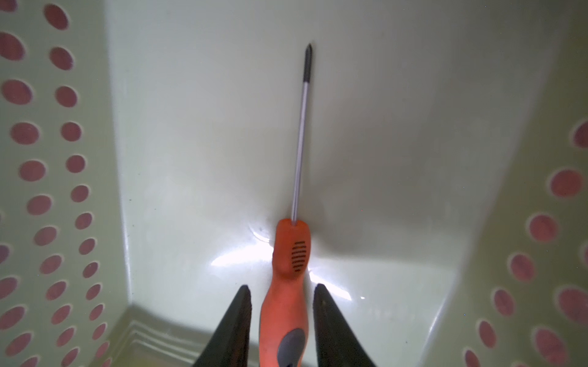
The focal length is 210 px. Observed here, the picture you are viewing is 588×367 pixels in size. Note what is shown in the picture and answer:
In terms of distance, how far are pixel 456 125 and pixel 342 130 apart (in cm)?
4.6

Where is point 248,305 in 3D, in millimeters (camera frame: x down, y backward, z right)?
(49, -87, -16)

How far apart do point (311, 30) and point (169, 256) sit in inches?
5.53

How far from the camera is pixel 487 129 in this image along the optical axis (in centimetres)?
8.4

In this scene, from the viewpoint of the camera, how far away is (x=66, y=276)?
10.8 centimetres

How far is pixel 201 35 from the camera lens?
94 millimetres

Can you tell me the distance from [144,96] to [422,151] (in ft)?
0.45

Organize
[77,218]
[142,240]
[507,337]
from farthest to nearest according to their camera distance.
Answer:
1. [142,240]
2. [77,218]
3. [507,337]

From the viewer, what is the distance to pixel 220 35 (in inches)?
3.65

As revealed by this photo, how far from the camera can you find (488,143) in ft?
0.28

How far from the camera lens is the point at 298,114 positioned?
95 mm

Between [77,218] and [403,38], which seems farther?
[77,218]

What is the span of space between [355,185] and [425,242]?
0.04 m

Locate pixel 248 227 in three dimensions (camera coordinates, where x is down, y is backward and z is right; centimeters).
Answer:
(2.4, -11.4, -2.0)

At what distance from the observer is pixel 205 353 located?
2.39 inches

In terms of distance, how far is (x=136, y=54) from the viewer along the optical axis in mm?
102

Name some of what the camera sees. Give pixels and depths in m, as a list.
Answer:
- screwdriver [287,254]: 0.098 m

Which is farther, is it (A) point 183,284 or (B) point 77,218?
(A) point 183,284
